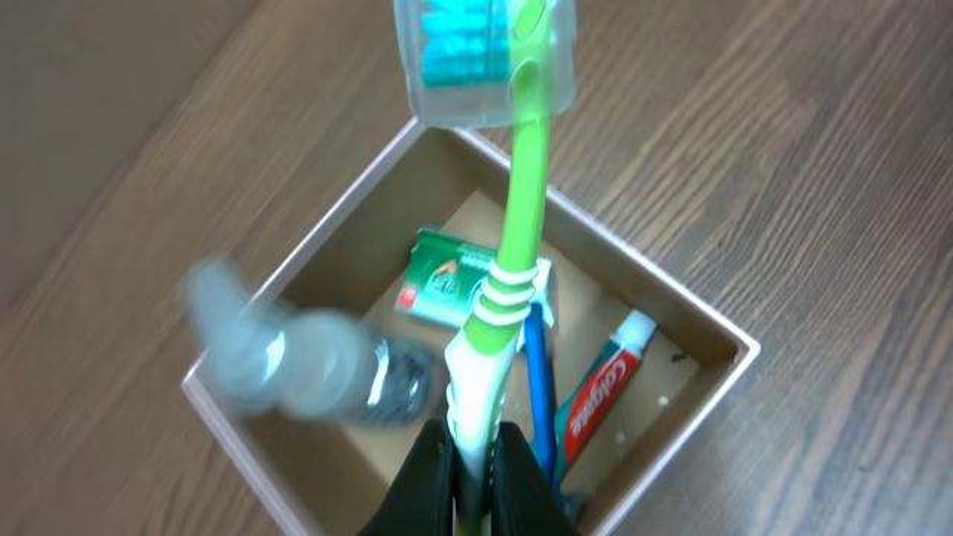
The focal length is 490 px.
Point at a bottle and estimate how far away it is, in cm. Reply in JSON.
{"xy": [303, 364], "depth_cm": 17.6}
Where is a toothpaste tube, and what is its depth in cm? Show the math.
Position in the image: (581, 414)
Edge pixels: (580, 384), (611, 405)
Apparent span = √((611 - 580)² + (405 - 384)²) = 37 px
Real span ≈ 2.0 cm
Depth = focal length · real span / apparent span = 490 · 2.0 / 37 = 26.5 cm
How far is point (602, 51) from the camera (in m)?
0.34
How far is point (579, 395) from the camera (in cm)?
27.3
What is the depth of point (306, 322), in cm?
20.2
